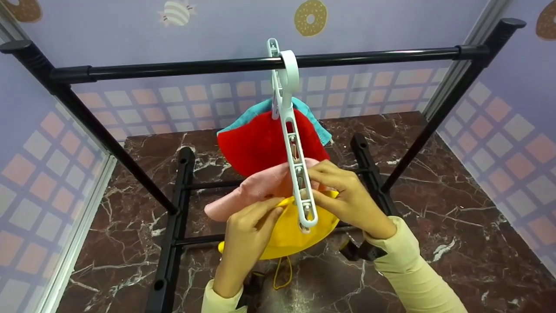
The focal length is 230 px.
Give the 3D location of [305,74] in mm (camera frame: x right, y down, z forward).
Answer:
(80, -274, 723)

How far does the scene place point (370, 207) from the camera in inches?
12.40

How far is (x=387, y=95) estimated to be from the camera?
0.832 m

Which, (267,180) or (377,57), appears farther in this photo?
(267,180)

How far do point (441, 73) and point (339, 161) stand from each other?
1.592ft

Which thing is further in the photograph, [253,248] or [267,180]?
[267,180]

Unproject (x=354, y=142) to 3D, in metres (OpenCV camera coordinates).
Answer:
(0.245, -0.060, 0.751)

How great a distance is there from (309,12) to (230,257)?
23.91 inches

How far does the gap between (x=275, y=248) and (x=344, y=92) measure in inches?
23.66

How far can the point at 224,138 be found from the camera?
1.640 feet

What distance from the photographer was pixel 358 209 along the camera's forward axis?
314mm

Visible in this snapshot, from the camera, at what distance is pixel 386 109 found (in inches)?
34.61

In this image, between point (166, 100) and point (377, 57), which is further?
point (166, 100)

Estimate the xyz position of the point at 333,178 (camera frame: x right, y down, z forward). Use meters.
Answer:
(0.074, 0.024, 0.318)

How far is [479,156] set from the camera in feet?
2.403

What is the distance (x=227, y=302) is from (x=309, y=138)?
34.1 cm

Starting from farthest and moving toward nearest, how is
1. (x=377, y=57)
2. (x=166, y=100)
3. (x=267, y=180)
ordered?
(x=166, y=100) > (x=267, y=180) > (x=377, y=57)

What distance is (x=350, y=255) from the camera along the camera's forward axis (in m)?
0.371

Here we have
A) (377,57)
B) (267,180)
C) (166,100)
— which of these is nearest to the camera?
(377,57)

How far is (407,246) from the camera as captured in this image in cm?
31.9

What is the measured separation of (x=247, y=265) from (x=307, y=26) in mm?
602

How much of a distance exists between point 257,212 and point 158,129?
64.2 cm

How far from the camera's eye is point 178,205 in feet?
1.942
